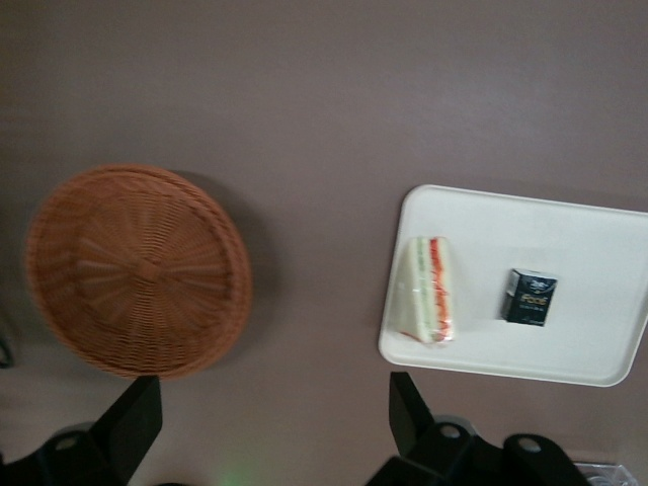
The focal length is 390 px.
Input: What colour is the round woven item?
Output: Orange-brown
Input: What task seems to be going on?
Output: Probably moving food items between containers
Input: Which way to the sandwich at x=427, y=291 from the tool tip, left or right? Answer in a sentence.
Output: Relative to the end effector, the sandwich at x=427, y=291 falls on the right.
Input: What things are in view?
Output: Wicker basket, tray, wrapped sandwich, small dark box, gripper
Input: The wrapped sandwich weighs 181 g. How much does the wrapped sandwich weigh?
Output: The wrapped sandwich weighs 181 g.
